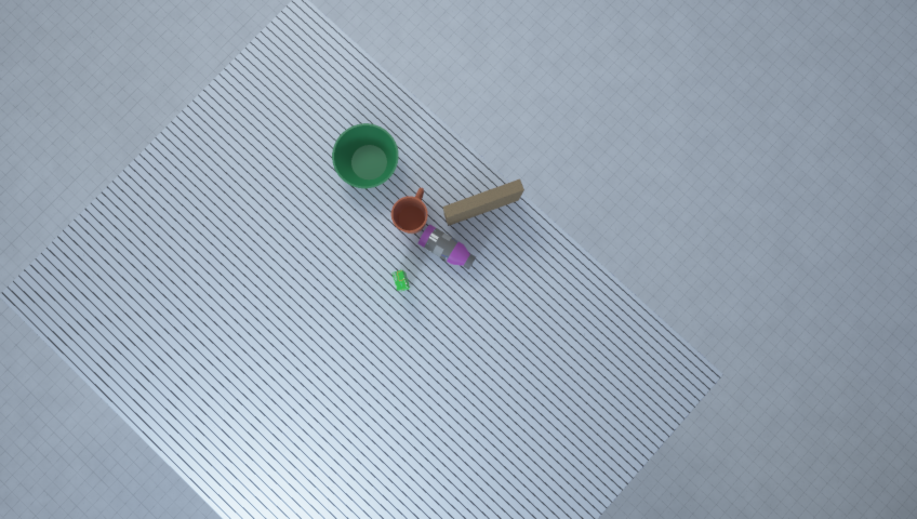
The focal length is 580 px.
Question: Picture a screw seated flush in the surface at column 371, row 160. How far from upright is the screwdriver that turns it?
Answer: 0 deg

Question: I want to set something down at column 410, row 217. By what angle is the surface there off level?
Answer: 0 deg

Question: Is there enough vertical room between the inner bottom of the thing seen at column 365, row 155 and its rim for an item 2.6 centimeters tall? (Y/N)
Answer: Y

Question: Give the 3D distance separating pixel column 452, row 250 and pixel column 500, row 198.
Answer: 14.2 centimeters

